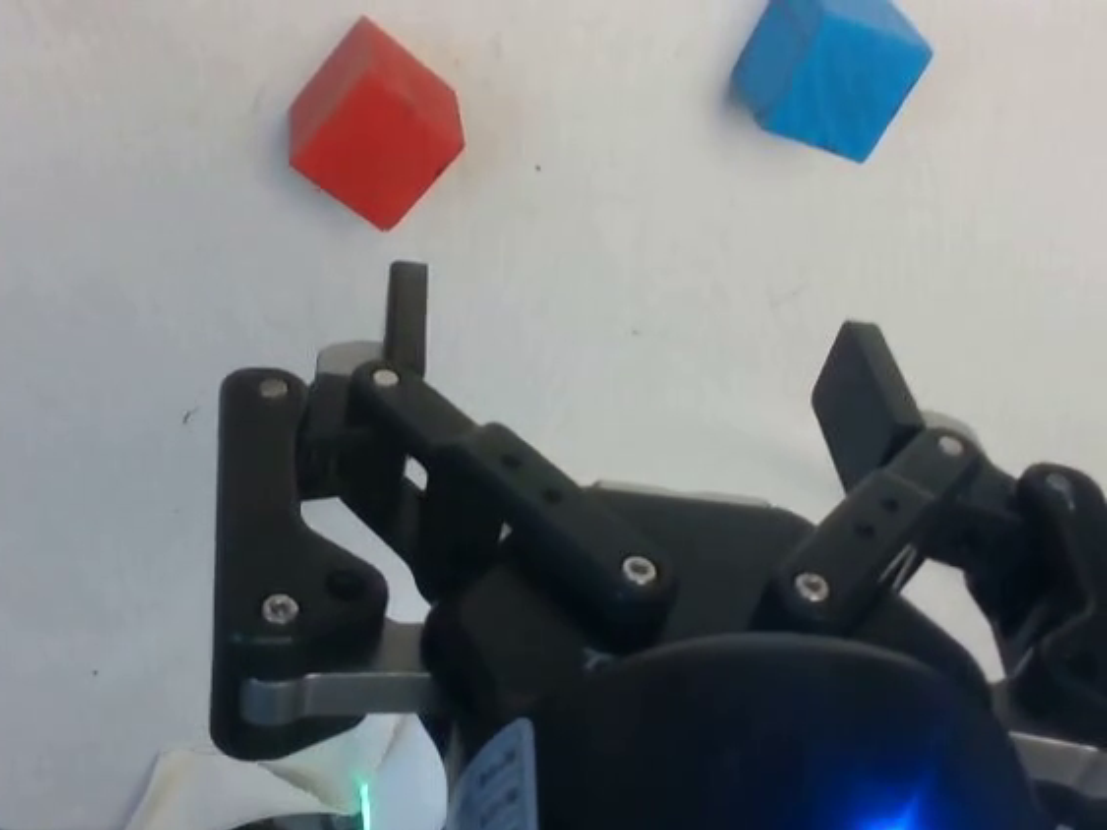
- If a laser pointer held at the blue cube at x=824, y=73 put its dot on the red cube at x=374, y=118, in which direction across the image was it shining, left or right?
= left
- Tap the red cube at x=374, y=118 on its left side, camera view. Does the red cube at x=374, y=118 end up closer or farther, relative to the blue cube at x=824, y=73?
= closer
